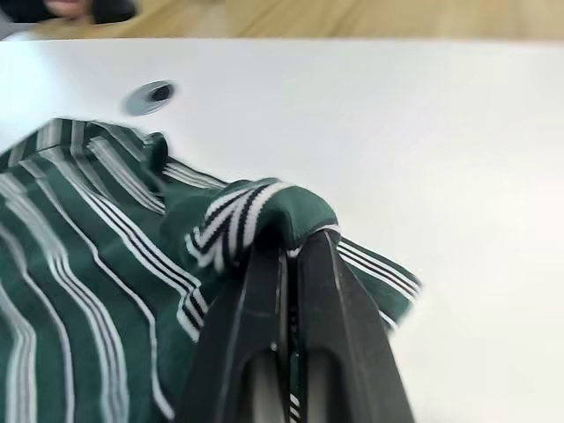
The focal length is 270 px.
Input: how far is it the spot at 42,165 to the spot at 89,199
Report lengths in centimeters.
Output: The actual distance between the spot at 42,165 and the spot at 89,199 is close to 8.1 centimeters.
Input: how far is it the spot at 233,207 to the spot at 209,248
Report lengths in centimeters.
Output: The actual distance between the spot at 233,207 and the spot at 209,248 is close to 1.4 centimeters.
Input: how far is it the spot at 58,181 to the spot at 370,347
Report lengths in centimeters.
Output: The actual distance between the spot at 58,181 and the spot at 370,347 is close to 28.2 centimeters.
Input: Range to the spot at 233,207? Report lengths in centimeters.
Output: In camera coordinates, the spot at 233,207 has a depth of 7.5 centimeters.
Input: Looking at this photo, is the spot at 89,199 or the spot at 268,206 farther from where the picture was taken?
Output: Comparing the spot at 89,199 with the spot at 268,206, the object at greater depth is the spot at 89,199.
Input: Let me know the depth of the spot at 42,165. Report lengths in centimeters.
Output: The estimated depth of the spot at 42,165 from the camera is 24.3 centimeters.
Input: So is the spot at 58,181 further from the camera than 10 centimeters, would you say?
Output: yes
